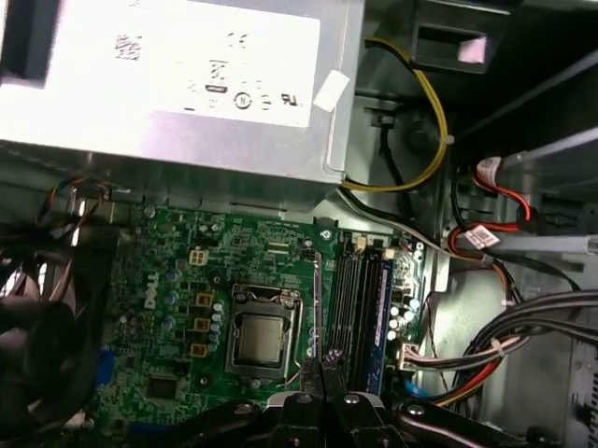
Q1. Which is at a greater distance from the camera, the spot at (123,154) or the spot at (558,85)?
A1. the spot at (558,85)

Q2. How far is the spot at (506,155) from where the picture was taken? Roughly is fine.
A2. 9 in

Q3. Which one is more in the foreground, the spot at (434,125) or the spot at (223,413)?
A3. the spot at (223,413)

Q4. camera to the spot at (291,261) distance pls
Roughly is fine.
A4. 11 in

Q5. The spot at (30,332) is less than 5 in from camera, true?
A5. no

